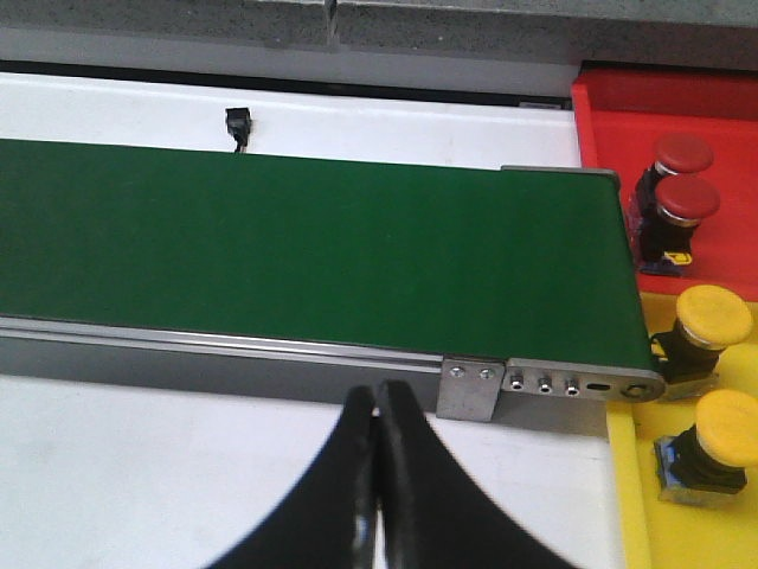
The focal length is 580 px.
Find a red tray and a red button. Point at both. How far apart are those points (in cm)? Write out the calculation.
Red tray: pixel (624, 107), depth ≈ 53.4 cm
Red button: pixel (682, 153), depth ≈ 38.8 cm
Gap in the image plane ≈ 7.5 cm
Depth gap = 53.4 - 38.8 = 14.6 cm
Distance = √(gap in the image plane² + depth gap²) = √(7.5² + 14.6²) = 16.4 cm
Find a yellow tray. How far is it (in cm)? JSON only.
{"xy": [667, 536], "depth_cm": 30.9}
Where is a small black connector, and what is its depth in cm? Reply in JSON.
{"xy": [238, 117], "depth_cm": 52.2}
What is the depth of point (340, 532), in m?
0.066
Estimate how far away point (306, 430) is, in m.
0.355
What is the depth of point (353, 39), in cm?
51.2
